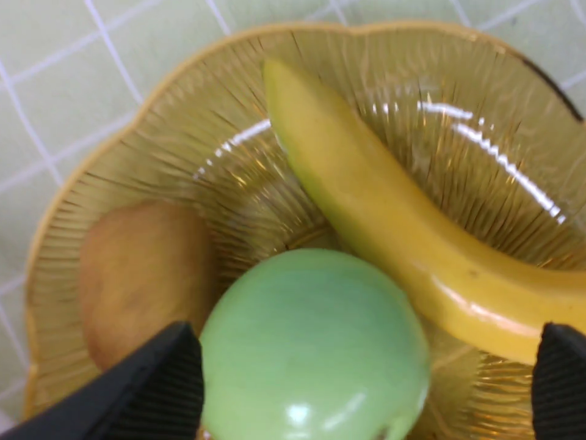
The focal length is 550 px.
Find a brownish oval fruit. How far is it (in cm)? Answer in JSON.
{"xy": [140, 269], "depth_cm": 19.3}
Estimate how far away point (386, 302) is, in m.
0.18
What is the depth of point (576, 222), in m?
0.23
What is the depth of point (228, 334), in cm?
17.5
